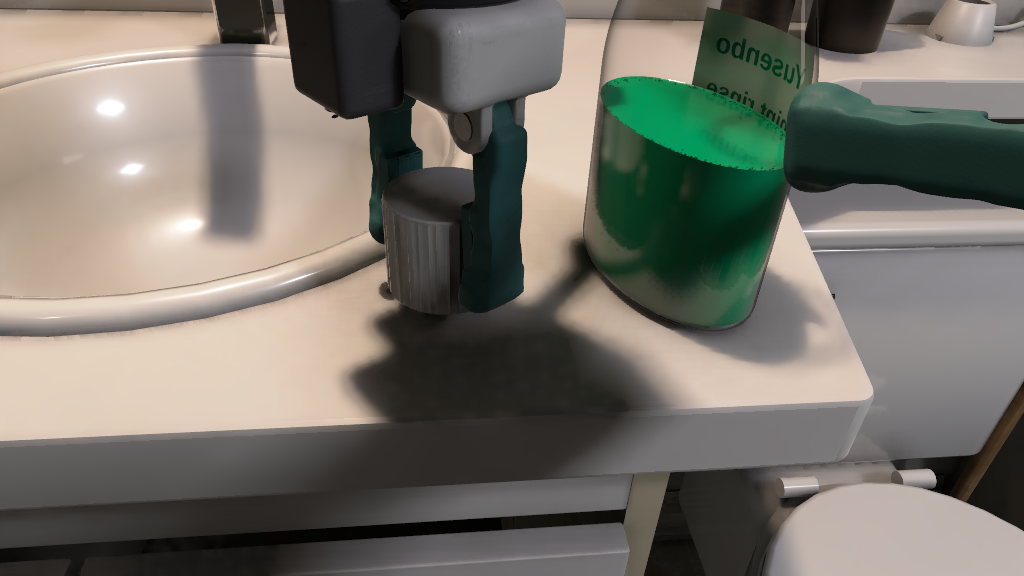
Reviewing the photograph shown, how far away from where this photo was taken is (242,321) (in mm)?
280

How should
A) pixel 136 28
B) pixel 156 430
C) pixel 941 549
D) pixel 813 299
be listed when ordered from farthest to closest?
1. pixel 941 549
2. pixel 136 28
3. pixel 813 299
4. pixel 156 430

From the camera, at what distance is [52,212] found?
0.493m

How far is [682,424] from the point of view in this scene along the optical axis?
0.255 meters

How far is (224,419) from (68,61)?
0.400m

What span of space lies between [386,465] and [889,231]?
1.861 feet

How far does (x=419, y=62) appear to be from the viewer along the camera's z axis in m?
0.198

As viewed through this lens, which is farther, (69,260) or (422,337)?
(69,260)

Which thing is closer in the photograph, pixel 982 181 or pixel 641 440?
pixel 982 181

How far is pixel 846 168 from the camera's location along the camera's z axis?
155mm

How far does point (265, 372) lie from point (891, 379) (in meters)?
0.724

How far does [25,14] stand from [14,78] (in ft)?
0.665

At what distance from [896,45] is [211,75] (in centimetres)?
61.1

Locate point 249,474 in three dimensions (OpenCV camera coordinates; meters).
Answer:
(-0.092, 0.065, 0.246)

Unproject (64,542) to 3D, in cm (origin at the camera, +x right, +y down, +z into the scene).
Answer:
(-20.2, 11.5, 31.5)

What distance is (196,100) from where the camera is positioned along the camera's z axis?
54.5cm

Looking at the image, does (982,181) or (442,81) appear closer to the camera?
(982,181)

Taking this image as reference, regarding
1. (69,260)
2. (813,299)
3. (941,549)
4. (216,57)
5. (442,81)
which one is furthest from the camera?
(941,549)

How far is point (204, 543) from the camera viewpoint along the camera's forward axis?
3.298 ft

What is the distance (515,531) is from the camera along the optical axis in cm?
34.1

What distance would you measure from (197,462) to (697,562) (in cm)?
108.1

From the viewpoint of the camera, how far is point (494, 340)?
277 mm

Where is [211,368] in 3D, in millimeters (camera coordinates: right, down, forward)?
(-110, 30, 257)
